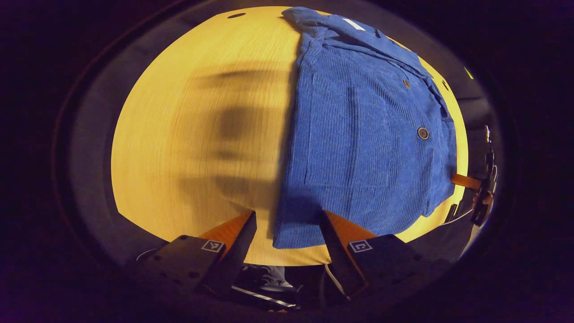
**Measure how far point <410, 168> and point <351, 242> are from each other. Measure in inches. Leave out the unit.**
6.7

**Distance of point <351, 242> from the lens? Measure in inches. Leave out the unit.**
2.9

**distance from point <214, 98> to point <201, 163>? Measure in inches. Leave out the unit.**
3.4

